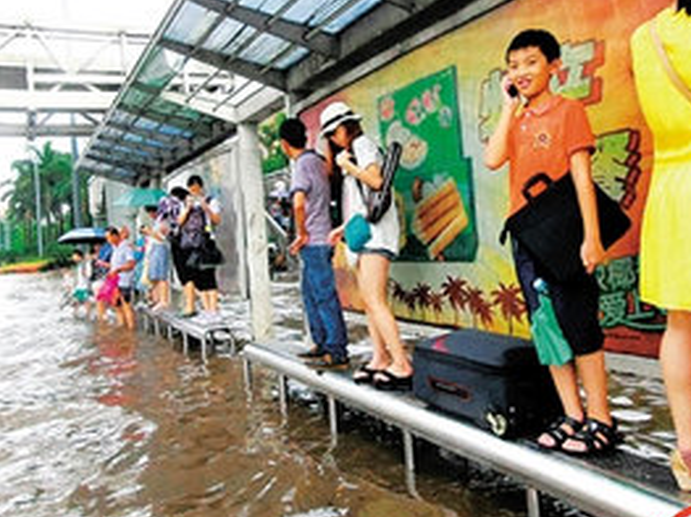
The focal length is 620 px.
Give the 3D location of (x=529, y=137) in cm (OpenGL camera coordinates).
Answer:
(83, 56, -283)

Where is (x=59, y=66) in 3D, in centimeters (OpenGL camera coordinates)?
(-748, 502, -1541)

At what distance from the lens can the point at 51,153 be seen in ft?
202

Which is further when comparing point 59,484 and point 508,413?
point 59,484

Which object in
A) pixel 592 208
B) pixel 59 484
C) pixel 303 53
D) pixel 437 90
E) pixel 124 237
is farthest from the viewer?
pixel 124 237

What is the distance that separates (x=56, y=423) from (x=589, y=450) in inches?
166

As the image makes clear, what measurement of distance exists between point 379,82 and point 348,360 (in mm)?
2846

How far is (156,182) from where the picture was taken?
53.6ft

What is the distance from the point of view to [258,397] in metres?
5.62

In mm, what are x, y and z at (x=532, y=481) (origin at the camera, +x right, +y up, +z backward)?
(767, -915, -2688)

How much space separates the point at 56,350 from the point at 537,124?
8.18m

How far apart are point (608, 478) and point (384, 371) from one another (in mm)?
1867

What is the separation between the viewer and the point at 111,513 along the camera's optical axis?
3.37 meters

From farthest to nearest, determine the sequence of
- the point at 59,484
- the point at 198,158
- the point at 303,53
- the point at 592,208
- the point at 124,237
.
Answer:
1. the point at 198,158
2. the point at 124,237
3. the point at 303,53
4. the point at 59,484
5. the point at 592,208

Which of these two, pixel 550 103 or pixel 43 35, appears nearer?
pixel 550 103

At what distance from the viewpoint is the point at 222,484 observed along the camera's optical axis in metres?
3.66

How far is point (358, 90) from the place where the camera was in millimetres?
6390

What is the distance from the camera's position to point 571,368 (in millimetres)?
2889

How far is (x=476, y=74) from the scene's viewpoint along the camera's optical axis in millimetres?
4951

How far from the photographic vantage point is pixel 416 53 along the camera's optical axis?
5.53m

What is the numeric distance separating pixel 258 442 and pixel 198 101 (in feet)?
16.9

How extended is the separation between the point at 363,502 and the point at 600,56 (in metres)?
3.04
